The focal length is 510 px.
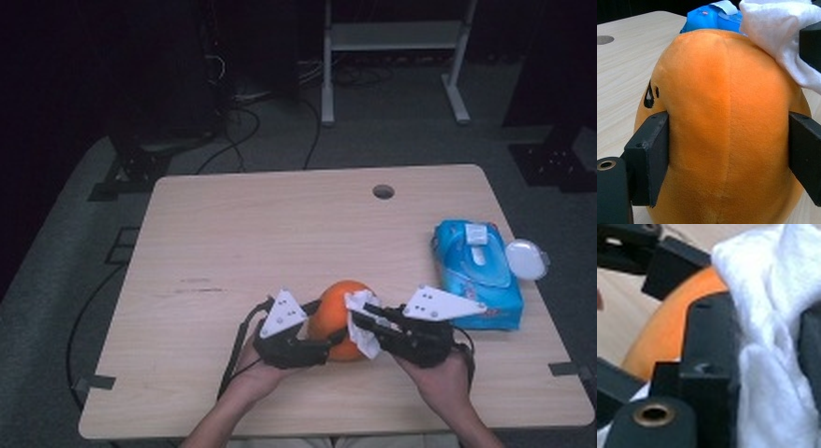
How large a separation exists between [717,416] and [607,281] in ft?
0.985

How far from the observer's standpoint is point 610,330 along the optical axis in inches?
12.62

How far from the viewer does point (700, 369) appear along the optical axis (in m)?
0.077

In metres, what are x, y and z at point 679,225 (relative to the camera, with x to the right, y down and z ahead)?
(-0.024, -0.092, 0.415)

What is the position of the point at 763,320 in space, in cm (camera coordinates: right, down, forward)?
(1.0, -0.3, 9.4)

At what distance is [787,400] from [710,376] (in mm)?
16

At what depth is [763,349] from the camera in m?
0.089

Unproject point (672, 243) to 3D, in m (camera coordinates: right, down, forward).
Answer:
(-0.013, -0.033, 0.179)

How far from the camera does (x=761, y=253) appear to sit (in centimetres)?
11.6

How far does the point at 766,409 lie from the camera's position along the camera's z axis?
0.082 metres

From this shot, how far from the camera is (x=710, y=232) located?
1.320ft

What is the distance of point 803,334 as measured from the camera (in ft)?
0.300

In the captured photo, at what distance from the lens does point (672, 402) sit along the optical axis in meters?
0.073

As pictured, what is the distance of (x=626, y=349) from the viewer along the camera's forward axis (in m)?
0.307
